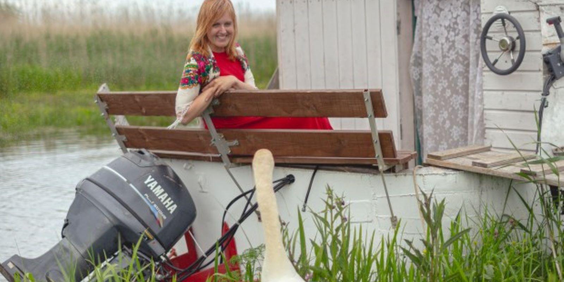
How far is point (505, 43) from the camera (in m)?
5.230
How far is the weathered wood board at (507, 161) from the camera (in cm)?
461.7
